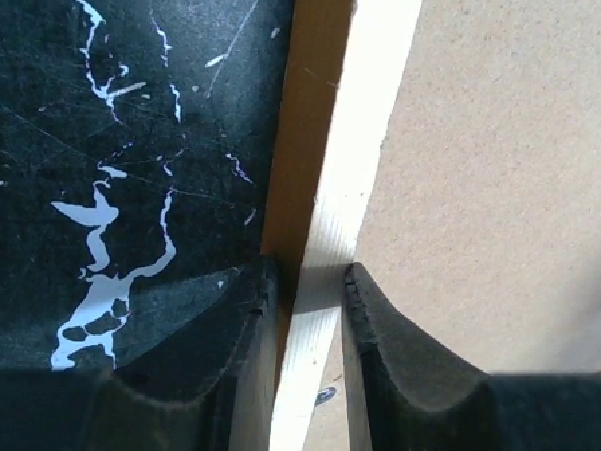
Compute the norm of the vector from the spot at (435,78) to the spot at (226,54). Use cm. 5.0 cm
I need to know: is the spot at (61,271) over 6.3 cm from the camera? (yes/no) Yes
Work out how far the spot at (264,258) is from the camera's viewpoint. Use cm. 14.2 cm
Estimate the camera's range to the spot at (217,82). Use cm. 11.7 cm
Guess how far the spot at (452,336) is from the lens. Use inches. 8.7 in
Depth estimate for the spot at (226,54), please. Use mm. 114 mm
